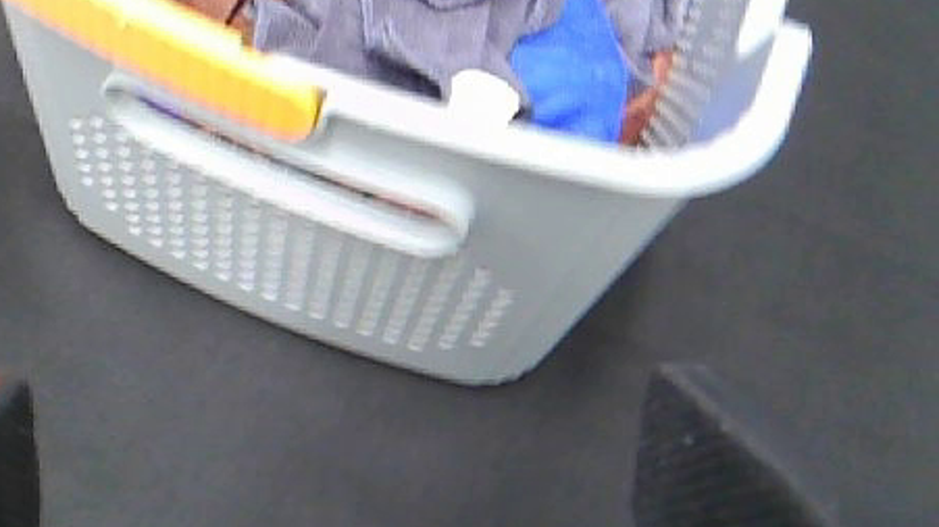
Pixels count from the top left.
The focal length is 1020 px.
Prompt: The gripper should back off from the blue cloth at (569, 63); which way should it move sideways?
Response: left

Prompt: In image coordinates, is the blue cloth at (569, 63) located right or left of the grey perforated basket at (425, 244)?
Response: right

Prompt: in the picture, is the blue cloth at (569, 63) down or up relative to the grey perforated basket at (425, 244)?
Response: up

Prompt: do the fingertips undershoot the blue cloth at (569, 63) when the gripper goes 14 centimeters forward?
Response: yes

